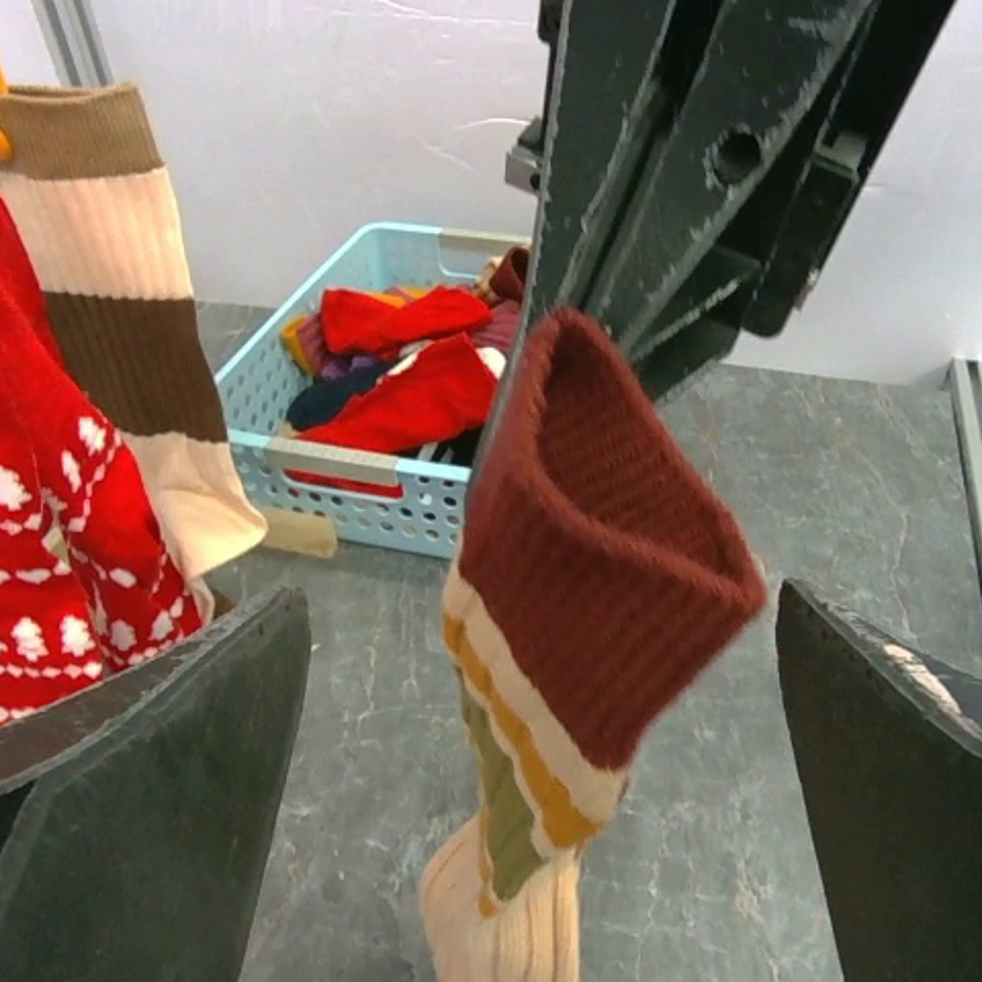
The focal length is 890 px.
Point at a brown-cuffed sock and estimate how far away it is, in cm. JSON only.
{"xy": [82, 183], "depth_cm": 30.4}
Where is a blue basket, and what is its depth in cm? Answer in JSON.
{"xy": [389, 256], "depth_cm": 72.8}
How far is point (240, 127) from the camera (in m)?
0.726
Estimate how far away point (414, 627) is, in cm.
51.0
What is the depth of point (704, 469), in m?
0.615
